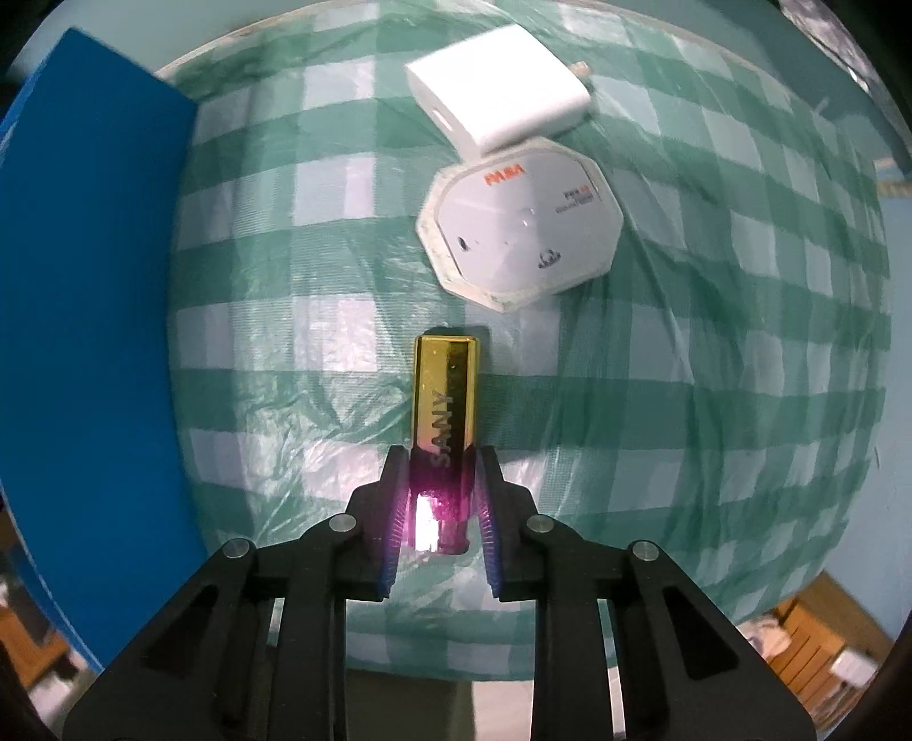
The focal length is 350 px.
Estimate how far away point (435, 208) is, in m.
0.103
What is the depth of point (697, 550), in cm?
13.3
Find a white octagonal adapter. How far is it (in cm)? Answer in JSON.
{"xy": [514, 227], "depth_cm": 10.2}
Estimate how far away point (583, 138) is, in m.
0.113
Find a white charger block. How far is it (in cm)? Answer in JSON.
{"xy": [495, 88], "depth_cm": 8.9}
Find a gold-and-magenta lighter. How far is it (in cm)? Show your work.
Location: (442, 464)
Edges: (412, 443), (474, 446)
Size in the image = sqrt((474 - 412)^2 + (446 - 443)^2) = 62 px
Actual size ≈ 2.1 cm
Depth = focal length * actual size / size in the image = 350 * 2.1 / 62 = 11.9 cm
